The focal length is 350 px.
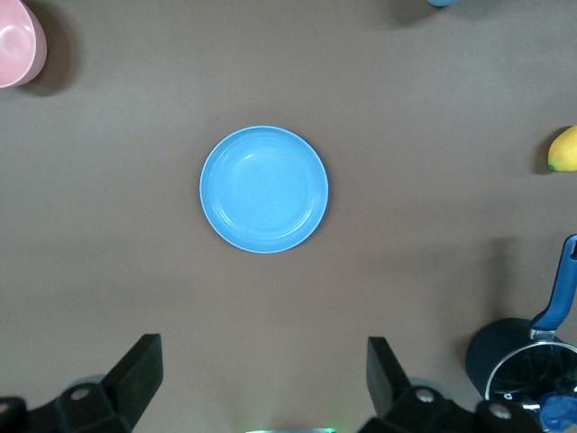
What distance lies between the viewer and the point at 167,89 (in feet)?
1.744

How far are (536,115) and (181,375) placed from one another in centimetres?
74.2

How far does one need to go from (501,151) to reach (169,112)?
521mm

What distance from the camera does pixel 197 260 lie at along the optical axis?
0.593 metres

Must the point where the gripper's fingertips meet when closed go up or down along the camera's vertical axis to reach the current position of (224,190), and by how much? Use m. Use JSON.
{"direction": "up", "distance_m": 0.103}

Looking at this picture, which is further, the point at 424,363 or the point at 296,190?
the point at 424,363

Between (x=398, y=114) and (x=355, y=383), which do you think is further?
(x=355, y=383)

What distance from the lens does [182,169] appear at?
559 millimetres

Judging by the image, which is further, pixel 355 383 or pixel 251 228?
pixel 355 383

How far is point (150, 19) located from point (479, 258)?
0.638 metres

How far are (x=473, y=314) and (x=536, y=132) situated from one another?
31.4 centimetres

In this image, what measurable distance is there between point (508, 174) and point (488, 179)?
33mm

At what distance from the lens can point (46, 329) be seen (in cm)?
63.0

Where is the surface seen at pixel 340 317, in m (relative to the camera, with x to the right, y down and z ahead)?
(0.087, 0.173, 0.609)

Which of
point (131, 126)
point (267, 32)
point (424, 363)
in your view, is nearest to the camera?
point (267, 32)

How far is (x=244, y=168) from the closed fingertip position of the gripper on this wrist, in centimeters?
41.6

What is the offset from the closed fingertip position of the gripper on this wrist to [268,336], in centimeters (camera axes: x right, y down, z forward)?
(-3.0, 15.3, 45.8)

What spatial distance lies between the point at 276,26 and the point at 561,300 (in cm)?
57.5

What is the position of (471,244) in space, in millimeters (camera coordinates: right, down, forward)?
(298, 45, 574)

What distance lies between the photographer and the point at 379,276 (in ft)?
1.938

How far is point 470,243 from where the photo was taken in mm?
574

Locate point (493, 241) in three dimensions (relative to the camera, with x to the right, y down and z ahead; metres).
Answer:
(0.335, 0.039, 0.572)

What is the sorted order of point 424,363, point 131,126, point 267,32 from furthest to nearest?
point 424,363 > point 131,126 > point 267,32

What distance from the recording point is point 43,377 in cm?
65.3

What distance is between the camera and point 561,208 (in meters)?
0.558

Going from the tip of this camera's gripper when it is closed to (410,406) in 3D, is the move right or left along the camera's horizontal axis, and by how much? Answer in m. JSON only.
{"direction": "right", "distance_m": 0.045}

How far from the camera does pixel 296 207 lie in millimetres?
562
